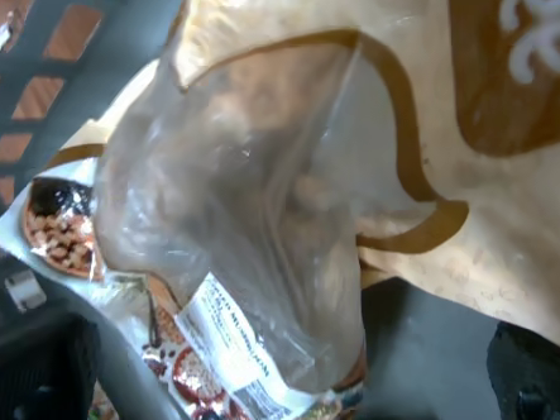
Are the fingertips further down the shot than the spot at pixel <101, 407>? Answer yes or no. no
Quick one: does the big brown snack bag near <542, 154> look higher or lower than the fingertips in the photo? higher
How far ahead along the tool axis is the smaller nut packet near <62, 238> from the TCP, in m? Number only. 0.058
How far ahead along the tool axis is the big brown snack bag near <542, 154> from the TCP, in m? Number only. 0.025
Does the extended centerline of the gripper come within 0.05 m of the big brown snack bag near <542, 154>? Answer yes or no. no
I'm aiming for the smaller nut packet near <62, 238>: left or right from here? left
